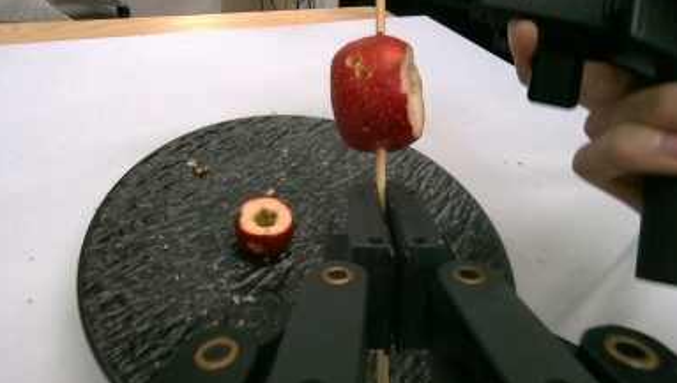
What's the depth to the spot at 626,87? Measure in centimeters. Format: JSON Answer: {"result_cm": 13.2}
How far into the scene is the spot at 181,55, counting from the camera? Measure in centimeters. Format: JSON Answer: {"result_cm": 35.1}
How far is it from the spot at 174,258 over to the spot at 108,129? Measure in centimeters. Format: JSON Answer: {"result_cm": 13.3}
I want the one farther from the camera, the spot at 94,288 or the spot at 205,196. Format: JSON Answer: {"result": "spot at 205,196"}
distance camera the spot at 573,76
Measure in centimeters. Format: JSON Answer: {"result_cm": 13.4}
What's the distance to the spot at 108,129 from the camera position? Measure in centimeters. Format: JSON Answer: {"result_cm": 25.9}
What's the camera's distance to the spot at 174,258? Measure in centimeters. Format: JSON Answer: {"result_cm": 18.0}
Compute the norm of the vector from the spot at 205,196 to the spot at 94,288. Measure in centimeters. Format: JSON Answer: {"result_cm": 7.3}
